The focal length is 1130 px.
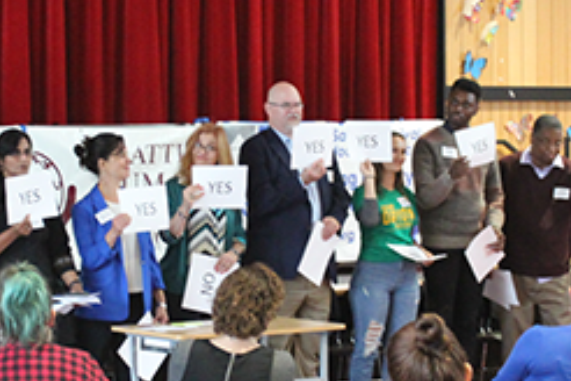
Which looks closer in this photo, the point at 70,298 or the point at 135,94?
the point at 70,298

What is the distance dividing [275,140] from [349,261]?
1.57m

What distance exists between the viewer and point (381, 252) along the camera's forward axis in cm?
622

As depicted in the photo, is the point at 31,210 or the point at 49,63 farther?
the point at 49,63

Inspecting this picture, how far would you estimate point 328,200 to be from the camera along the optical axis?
20.2 feet

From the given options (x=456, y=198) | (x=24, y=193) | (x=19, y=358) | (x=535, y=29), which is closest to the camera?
(x=19, y=358)

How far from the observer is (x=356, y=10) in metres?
8.19

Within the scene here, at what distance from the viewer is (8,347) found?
10.7ft

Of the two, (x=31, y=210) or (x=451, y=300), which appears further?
(x=451, y=300)

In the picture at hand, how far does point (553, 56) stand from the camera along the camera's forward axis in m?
8.97

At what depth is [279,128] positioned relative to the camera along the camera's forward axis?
6100 millimetres

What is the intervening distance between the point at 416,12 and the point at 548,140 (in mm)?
1882

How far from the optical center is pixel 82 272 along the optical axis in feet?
17.8

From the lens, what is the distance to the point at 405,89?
327 inches

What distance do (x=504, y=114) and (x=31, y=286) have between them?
5990 millimetres

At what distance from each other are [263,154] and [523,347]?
91.9 inches

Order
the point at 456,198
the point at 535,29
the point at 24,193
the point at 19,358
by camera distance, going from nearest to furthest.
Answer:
the point at 19,358, the point at 24,193, the point at 456,198, the point at 535,29

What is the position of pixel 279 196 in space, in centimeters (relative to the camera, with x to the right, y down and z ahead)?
(-3, 3, 598)

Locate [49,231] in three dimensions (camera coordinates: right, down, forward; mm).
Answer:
(-1151, 199, 5437)

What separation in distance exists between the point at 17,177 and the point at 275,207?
1.47 metres

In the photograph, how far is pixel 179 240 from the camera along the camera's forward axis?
5.85m

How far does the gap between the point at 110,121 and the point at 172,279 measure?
1.81 m

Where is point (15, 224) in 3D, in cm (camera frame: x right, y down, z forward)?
(-126, 16, 517)
